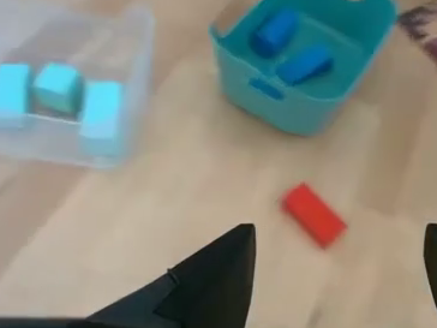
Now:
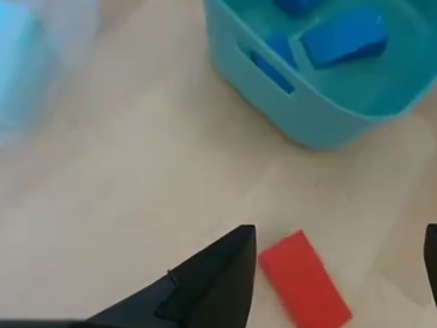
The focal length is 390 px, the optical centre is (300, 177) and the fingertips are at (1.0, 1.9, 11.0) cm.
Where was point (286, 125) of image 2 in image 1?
[280, 122]
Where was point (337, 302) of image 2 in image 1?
[335, 217]
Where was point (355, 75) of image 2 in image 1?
[316, 83]
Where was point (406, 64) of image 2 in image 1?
[347, 72]
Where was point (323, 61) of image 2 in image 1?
[295, 80]
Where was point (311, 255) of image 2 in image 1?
[312, 194]
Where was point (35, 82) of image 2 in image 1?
[128, 126]
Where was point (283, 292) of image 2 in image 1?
[299, 217]
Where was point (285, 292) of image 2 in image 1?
[300, 217]
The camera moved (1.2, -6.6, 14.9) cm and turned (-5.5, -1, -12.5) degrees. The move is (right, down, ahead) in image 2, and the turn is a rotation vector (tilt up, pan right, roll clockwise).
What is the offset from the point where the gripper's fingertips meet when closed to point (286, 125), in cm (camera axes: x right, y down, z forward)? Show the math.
In image 1: (280, 122)
Lens distortion: small
Corrected for the turn = (280, 122) rotated by (5.5, 1, 12.5) degrees = (303, 81)
Parallax in y = 81 - 125 = -44 px
Pixels from centre = 81 - 177 = -96 px
Depth = (focal length × move down - pixels from centre × move ahead) / parallax = (390 × (-6.6) - (-96) × 14.9) / (-44) = (-2574 - (-1430.4)) / (-44) = -1143.6 / (-44) = 26.0 cm
Right of the camera = (x - centre x) × depth / focal length = (286 - 300) × 26.0 / 390 = -0.9 cm
Down from the camera = (y - centre y) × depth / focal length = (125 - 177) × 26.0 / 390 = -3.5 cm
From the fingertips = (right, down, depth) - fingertips = (-0.9, -3.5, 26.0) - (1.0, 1.9, 11.0) = (-1.9, -5.4, 15.0) cm
Would the fingertips close on that exact spot? no
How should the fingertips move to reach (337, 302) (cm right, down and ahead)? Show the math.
In image 1: (335, 217)
Lens distortion: small
Corrected for the turn = (335, 217) rotated by (5.5, 1, 12.5) degrees = (336, 187)
Parallax in y = 187 - 302 = -115 px
Pixels from centre = 187 - 177 = 10 px
Depth = (focal length × move down - pixels from centre × move ahead) / parallax = (390 × (-6.6) - 10 × 14.9) / (-115) = (-2574 - 149) / (-115) = -2723 / (-115) = 23.7 cm
Right of the camera = (x - centre x) × depth / focal length = (337 - 300) × 23.7 / 390 = 2.2 cm
Down from the camera = (y - centre y) × depth / focal length = (302 - 177) × 23.7 / 390 = 7.6 cm
From the fingertips = (right, down, depth) - fingertips = (2.2, 7.6, 23.7) - (1.0, 1.9, 11.0) = (1.2, 5.7, 12.7) cm
Would the fingertips close on that exact spot? no
